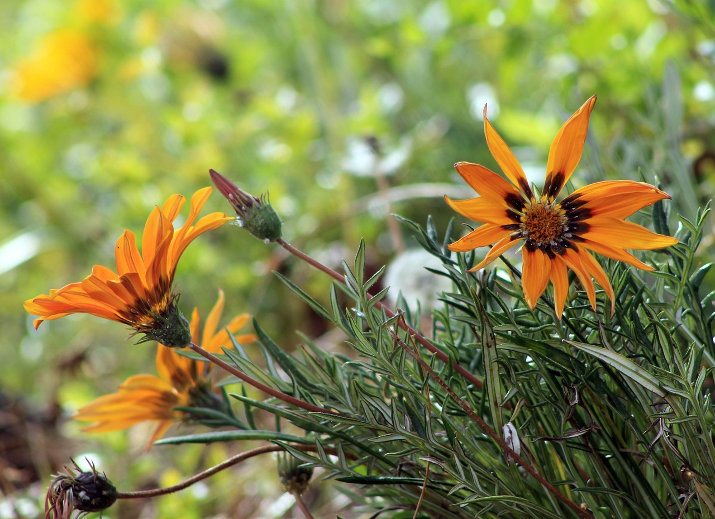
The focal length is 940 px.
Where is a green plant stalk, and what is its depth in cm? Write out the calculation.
Position in the image: (215, 469)
Edges: (117, 496), (333, 450)
Span in pixels = √((333 − 117)² + (496 − 450)²) = 221 px
True span ≈ 7.2 cm
Distance from the camera = focal length × true span ÷ span in pixels = 940 × 7.2 ÷ 221 = 30.6 cm
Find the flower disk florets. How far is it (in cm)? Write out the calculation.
Position in the image: (543, 227)
Edges: (533, 204), (557, 252)
Span in pixels = √((557 − 533)² + (252 − 204)²) = 54 px
True span ≈ 1.6 cm
Distance from the camera = focal length × true span ÷ span in pixels = 940 × 1.6 ÷ 54 = 27.9 cm
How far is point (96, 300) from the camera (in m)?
0.287
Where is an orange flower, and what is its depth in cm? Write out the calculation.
Position in the image: (554, 218)
Edges: (444, 196), (676, 242)
Span in pixels = √((676 − 444)² + (242 − 196)²) = 237 px
True span ≈ 6.8 cm
Distance from the camera = focal length × true span ÷ span in pixels = 940 × 6.8 ÷ 237 = 27.0 cm
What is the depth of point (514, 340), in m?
0.289
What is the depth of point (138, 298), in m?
0.292
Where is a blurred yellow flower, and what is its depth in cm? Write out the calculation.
Position in the image: (167, 384)
Edges: (86, 431), (249, 318)
Span in pixels = √((249 − 86)² + (431 − 318)²) = 198 px
True span ≈ 7.2 cm
Distance from the camera = focal length × true span ÷ span in pixels = 940 × 7.2 ÷ 198 = 34.2 cm
